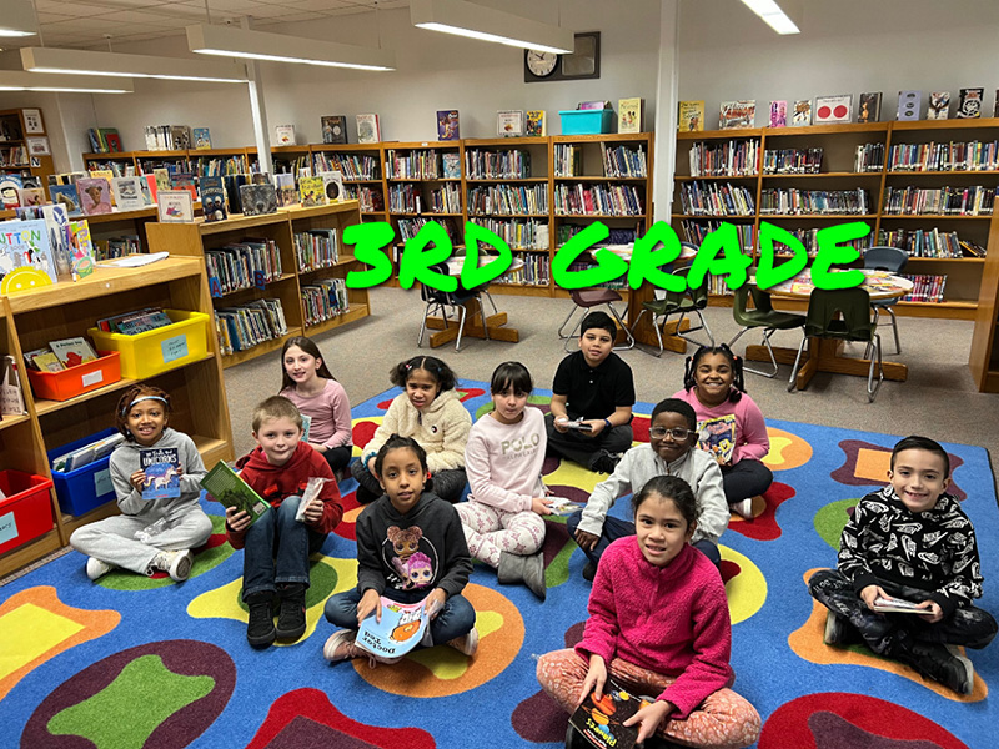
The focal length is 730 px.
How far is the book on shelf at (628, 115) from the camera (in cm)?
728.5
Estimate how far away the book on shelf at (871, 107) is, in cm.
651.2
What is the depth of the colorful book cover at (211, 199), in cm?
557.0
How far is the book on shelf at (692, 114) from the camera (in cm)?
710.5
